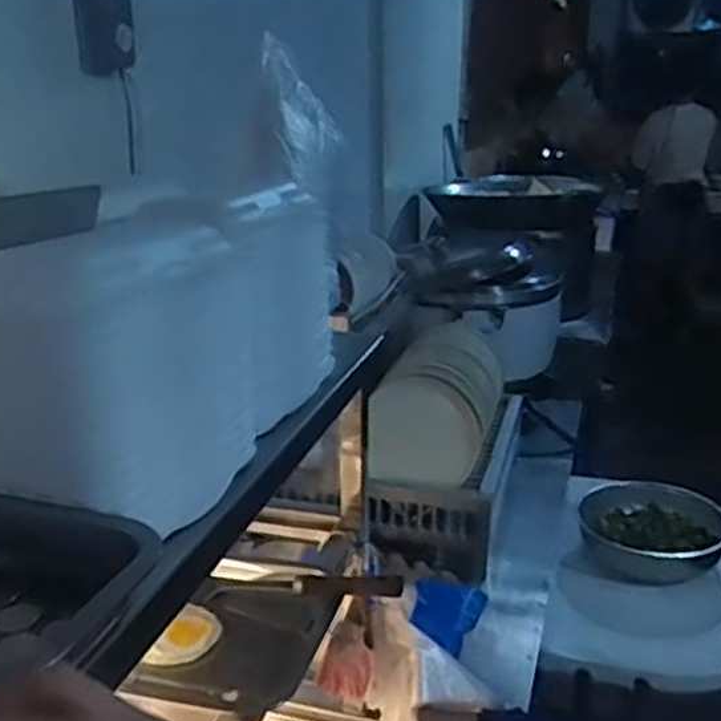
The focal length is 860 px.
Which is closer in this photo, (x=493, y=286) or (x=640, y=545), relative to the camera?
(x=640, y=545)

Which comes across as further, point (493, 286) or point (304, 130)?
point (493, 286)

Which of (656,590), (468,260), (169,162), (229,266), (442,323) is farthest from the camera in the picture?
(468,260)

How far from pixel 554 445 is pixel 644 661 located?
64.7 centimetres

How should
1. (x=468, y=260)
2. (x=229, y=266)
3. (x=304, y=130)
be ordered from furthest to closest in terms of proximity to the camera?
(x=468, y=260)
(x=304, y=130)
(x=229, y=266)

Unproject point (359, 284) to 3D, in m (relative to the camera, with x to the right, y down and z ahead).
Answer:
(-0.002, -0.152, 1.713)

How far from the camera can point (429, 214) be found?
2.922 meters

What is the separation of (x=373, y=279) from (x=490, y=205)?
0.739m

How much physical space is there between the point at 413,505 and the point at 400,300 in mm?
531

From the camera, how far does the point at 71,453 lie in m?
0.487

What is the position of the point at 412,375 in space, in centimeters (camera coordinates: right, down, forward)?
(9.6, 2.7, 158.5)

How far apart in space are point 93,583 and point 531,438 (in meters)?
1.663

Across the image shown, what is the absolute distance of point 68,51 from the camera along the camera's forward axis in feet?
3.742

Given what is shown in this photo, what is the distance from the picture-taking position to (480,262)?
2002 mm

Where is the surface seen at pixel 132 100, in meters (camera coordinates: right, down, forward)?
(-0.321, -0.366, 1.197)

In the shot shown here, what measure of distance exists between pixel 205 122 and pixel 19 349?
85.5cm

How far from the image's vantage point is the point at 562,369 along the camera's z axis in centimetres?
234.5

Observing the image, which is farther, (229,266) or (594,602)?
(594,602)

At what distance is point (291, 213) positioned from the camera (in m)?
0.695

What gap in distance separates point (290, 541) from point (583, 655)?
0.663m

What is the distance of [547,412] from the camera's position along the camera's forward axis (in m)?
2.061

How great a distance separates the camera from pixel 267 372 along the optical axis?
2.174 ft

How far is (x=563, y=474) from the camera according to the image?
1.807m
